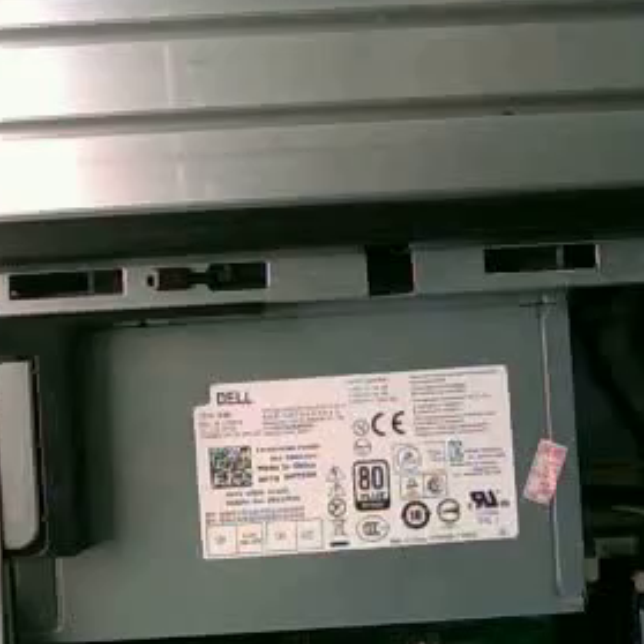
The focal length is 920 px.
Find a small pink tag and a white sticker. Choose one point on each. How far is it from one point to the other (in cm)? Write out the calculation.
Small pink tag: at (552, 453), depth ≈ 22.4 cm
White sticker: at (393, 458), depth ≈ 22.3 cm
Difference across the image ≈ 3.9 cm
Depth difference = 22.4 - 22.3 = 0.1 cm
Straight-line distance = √(difference across the image² + depth difference²) = √(3.9² + 0.1²) = 3.9 cm
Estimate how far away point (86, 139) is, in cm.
38.2
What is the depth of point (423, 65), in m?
0.39
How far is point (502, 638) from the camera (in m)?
0.36
